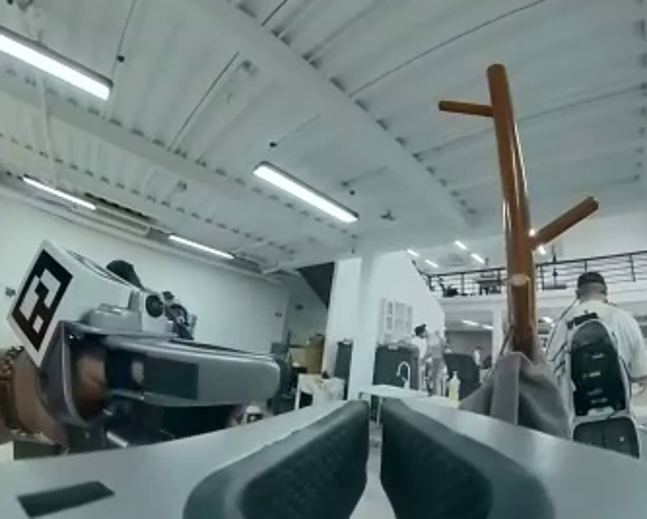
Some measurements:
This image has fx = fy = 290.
The pole at [508, 207] is how far from the camera? -> approximately 30 cm
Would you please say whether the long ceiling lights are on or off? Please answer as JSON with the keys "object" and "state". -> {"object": "ceiling lights", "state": "on"}
In this image, which is closer: the point at [158, 226] or the point at [424, 162]? -> the point at [424, 162]
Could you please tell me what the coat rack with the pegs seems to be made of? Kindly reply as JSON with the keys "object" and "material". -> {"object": "coat rack", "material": "wood"}
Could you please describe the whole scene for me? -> The photo shows a large indoor space with a white ceiling, white walls and a railed upper level, seen from low down with two dark gripper fingers in front. On the left is a grey hand-held device with a black-and-white square marker, and on the right a brown stand with pegs has grey cloth hanging from it. A person in a cap with a backpack stands facing away on the right, and a sink tap and other furnishings can be seen in the background.
